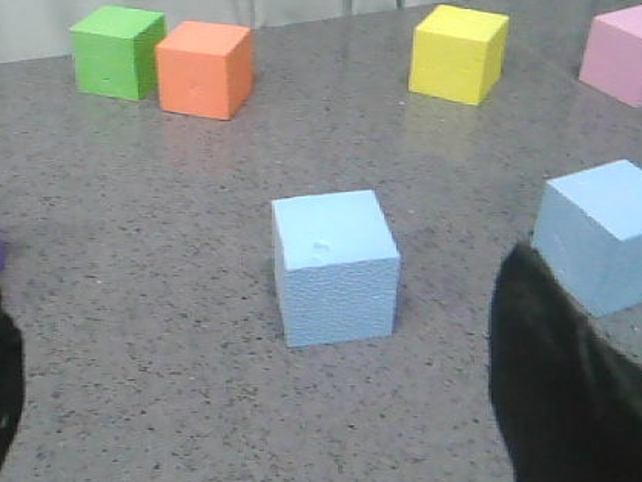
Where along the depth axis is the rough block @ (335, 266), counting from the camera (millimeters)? Around 391 mm
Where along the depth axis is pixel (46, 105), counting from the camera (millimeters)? Around 638 mm
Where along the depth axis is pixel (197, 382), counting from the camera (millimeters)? Around 404 mm
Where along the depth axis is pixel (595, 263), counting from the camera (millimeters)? Around 433 mm
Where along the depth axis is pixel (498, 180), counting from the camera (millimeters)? Around 553 mm
